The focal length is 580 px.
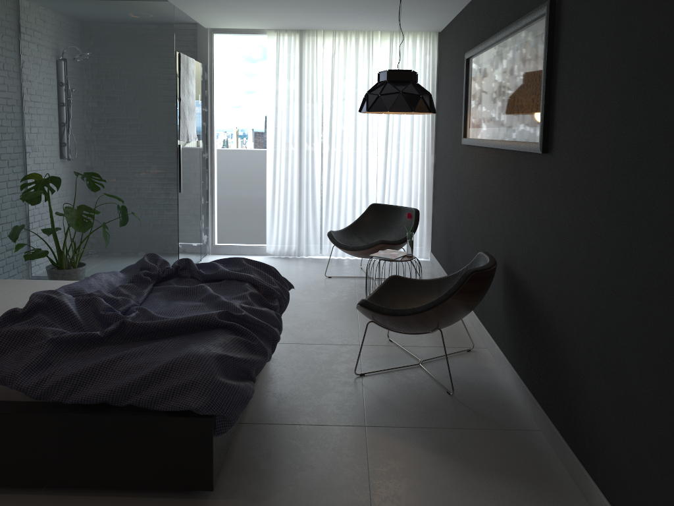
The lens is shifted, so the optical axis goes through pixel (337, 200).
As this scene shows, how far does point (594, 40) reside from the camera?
2.33 m

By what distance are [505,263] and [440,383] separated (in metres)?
0.82

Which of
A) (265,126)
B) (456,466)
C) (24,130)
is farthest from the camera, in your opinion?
(265,126)

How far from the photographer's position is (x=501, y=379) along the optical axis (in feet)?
11.1

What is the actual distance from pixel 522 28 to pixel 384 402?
85.9 inches

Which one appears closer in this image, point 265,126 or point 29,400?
point 29,400

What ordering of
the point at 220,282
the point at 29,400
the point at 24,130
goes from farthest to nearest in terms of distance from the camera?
the point at 24,130, the point at 220,282, the point at 29,400

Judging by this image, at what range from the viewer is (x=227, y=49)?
640 centimetres

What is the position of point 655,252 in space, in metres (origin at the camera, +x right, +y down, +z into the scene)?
(1.01, 0.16, 1.84)

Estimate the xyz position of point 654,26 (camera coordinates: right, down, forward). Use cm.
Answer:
(102, -56, 187)

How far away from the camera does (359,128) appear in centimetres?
640

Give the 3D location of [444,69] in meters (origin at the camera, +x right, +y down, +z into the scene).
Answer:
(1.08, -1.32, 5.85)

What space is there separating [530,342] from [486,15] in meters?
2.33

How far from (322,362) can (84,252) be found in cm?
294

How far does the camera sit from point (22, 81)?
523 cm

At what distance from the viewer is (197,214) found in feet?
19.9

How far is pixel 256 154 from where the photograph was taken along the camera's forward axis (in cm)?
654

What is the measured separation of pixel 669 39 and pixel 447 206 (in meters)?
3.77

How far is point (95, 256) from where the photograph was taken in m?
5.41

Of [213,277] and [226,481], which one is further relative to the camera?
[213,277]

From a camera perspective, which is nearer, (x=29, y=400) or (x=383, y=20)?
(x=29, y=400)

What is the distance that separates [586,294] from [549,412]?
73 cm

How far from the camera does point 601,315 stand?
2214mm
